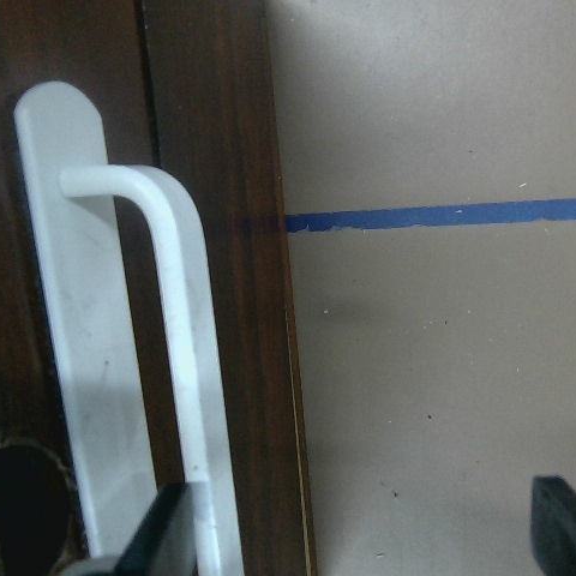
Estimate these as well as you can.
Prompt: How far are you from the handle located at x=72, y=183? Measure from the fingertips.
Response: That's about 114 millimetres.

